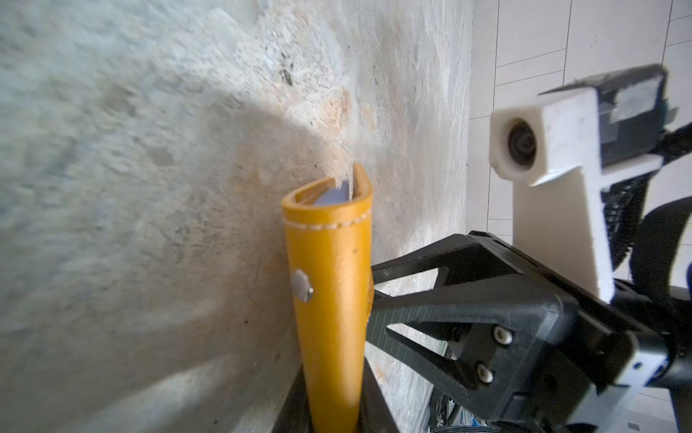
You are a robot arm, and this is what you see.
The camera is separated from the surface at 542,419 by 106 millimetres.
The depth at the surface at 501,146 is 113 millimetres.
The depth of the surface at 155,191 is 64 millimetres.
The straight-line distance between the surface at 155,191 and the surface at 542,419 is 170 millimetres.
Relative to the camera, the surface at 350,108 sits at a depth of 140 millimetres.
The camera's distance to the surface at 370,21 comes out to 154 millimetres.
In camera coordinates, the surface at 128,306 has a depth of 61 millimetres.
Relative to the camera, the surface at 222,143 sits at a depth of 78 millimetres.
